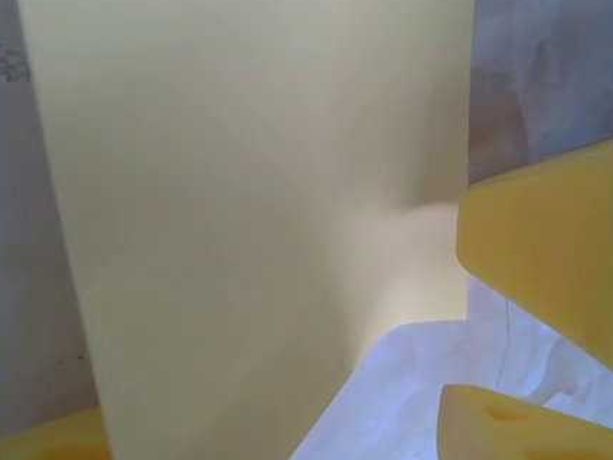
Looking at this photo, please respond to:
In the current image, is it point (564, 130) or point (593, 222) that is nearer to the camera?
point (593, 222)

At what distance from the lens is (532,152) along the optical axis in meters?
0.141

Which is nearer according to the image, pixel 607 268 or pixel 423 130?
pixel 607 268

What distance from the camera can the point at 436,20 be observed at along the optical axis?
0.355 ft

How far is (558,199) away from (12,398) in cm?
8.0

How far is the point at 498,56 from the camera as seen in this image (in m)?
0.123

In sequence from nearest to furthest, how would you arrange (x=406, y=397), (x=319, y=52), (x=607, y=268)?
(x=607, y=268), (x=319, y=52), (x=406, y=397)

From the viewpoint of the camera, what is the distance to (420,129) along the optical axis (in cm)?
11.3

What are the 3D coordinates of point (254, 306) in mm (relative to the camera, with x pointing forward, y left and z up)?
(90, 8, -12)

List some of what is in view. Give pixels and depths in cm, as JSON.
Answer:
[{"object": "paper", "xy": [247, 140], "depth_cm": 8.6}]

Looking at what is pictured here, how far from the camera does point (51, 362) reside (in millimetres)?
83

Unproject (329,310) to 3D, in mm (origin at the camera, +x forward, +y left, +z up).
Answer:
(105, -4, -15)

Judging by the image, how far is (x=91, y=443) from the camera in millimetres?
73

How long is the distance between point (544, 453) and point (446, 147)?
2.63 inches

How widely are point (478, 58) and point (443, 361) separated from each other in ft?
0.240

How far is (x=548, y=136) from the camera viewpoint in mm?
143

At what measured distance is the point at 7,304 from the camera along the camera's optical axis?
7.7 centimetres

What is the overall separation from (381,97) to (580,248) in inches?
1.83
